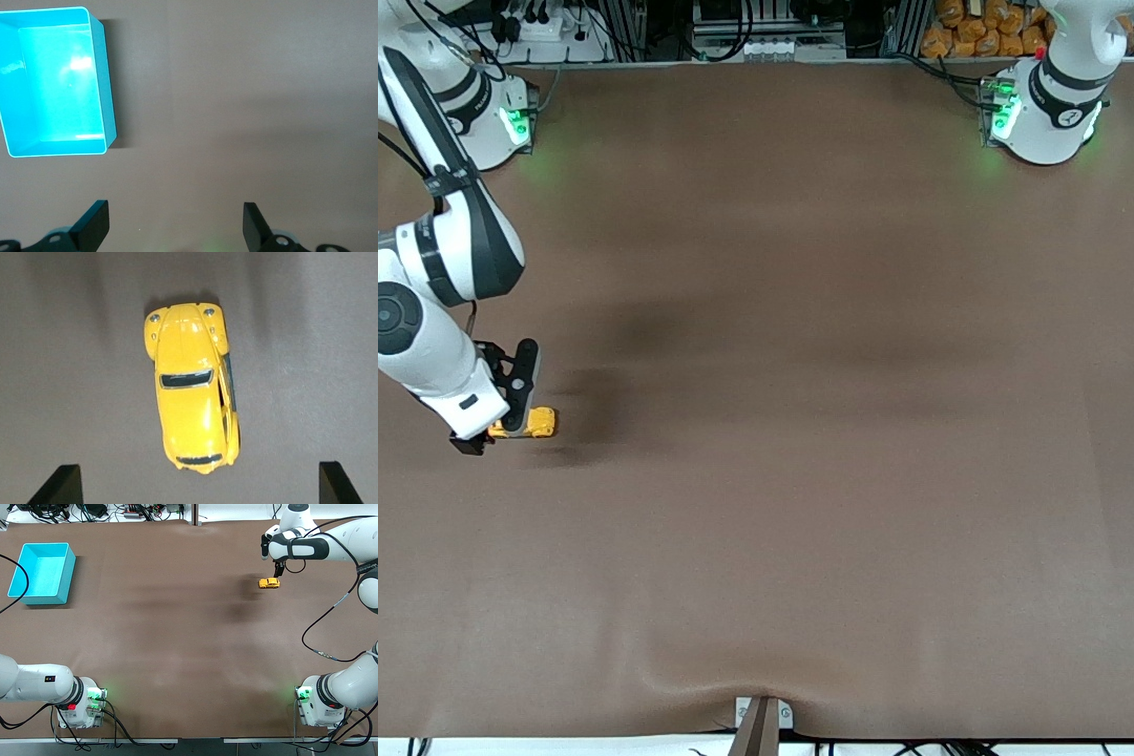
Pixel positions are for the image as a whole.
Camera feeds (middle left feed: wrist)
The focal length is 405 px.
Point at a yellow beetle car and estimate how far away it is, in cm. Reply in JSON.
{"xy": [190, 392], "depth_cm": 20.5}
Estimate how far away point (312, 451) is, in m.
0.25
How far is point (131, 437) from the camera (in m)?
0.25
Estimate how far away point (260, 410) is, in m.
0.25
